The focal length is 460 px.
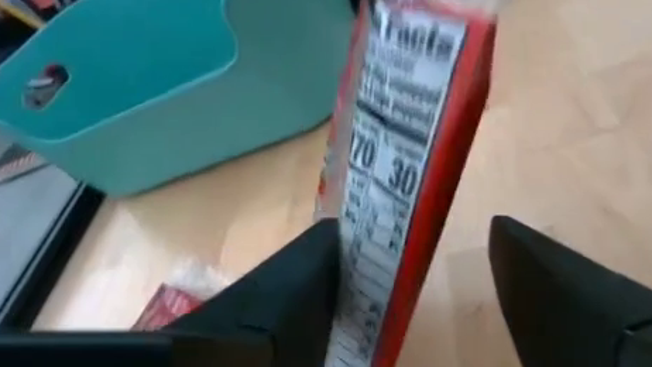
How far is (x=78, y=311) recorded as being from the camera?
0.322m

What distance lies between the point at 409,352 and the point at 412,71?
137mm

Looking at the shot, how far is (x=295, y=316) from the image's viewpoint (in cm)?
7.0

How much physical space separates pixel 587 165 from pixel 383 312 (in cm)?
15.1

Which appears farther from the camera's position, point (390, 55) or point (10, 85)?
point (10, 85)

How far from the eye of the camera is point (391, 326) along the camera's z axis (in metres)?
0.091

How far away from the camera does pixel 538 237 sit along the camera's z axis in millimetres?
87

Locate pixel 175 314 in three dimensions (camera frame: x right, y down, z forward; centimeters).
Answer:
(-7.7, 6.7, 24.9)

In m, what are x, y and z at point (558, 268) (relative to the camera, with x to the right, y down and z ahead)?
(0.039, 0.014, 0.073)

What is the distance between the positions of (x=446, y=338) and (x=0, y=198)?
3.622 m

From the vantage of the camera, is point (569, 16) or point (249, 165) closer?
point (569, 16)

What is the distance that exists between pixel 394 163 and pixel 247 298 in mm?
35

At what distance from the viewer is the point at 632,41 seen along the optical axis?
225 millimetres

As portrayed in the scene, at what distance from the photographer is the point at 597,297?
63 millimetres

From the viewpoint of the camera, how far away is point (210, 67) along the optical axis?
0.460 meters

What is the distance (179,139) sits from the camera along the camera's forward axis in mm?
324

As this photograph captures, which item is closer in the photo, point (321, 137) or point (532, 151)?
point (532, 151)
